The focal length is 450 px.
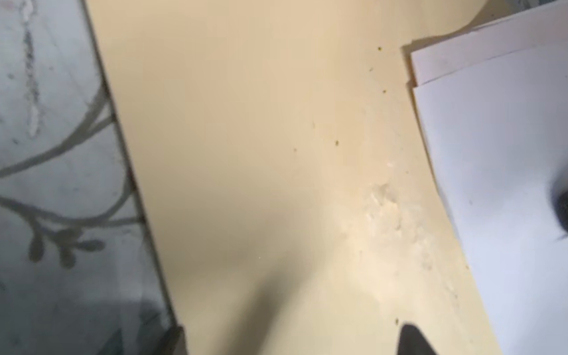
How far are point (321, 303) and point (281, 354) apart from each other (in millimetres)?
16

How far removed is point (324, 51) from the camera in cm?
12.6

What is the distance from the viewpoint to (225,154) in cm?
11.1

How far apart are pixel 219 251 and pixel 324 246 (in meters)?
0.03

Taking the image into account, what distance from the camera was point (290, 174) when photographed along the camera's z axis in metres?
0.12

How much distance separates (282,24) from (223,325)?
0.07m

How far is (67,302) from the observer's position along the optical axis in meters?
0.09

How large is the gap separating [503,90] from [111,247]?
0.430 feet

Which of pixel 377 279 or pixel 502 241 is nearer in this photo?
pixel 377 279

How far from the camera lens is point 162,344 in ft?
0.30

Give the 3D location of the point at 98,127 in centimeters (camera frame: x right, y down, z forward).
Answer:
(-3.9, -1.1, 9.5)

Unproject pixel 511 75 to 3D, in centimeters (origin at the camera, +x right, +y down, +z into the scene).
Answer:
(7.8, -3.3, 14.9)

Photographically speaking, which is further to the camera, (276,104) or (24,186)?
(276,104)

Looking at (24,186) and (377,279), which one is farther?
(377,279)

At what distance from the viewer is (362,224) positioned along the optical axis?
13.5 centimetres

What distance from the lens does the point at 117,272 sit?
3.87 inches

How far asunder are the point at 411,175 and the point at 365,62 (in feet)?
0.12

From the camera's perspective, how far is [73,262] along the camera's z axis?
0.09m

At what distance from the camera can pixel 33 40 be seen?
0.09m

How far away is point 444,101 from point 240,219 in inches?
3.21

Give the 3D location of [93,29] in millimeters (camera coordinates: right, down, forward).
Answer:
(-41, -30, 93)

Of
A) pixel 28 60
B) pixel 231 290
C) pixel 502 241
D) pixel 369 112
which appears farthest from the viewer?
pixel 502 241

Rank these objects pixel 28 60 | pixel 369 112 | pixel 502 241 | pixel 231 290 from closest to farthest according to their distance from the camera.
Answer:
pixel 28 60, pixel 231 290, pixel 369 112, pixel 502 241
